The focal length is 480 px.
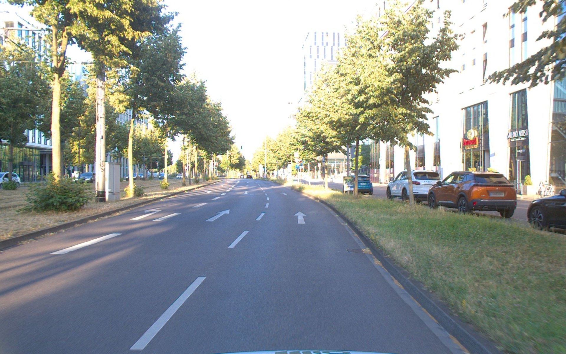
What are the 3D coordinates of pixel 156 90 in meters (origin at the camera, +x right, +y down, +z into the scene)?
(-7.12, -4.31, 25.81)

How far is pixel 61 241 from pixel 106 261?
8.65 ft

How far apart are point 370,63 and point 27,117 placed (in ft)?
95.5

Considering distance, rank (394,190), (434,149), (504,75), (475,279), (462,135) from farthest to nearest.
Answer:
1. (434,149)
2. (462,135)
3. (394,190)
4. (504,75)
5. (475,279)

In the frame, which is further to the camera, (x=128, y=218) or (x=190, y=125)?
(x=190, y=125)

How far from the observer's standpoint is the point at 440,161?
46844 mm

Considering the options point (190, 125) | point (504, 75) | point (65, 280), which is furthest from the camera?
point (190, 125)

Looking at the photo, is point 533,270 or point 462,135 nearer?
point 533,270

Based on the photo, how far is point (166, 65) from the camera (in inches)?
931

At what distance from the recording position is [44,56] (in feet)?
49.8

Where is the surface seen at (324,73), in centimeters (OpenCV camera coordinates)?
(276, -713, 3542)

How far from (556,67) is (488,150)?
34.3m

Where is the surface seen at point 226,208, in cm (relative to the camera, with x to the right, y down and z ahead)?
(-261, 141, 2034)

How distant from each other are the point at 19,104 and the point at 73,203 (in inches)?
885

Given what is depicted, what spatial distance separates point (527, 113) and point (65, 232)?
30242mm

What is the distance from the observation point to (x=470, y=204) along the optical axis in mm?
16135

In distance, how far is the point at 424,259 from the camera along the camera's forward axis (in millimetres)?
7838

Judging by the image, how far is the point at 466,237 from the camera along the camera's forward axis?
34.4ft

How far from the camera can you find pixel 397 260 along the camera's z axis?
8112mm

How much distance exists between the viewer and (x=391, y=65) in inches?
648

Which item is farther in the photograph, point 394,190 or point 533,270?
point 394,190

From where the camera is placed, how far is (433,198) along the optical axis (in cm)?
1918

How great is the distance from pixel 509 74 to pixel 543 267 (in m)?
2.90
